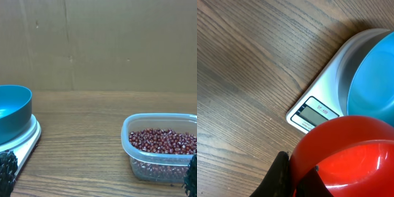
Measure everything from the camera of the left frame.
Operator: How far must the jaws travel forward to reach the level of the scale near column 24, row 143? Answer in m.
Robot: 0.208
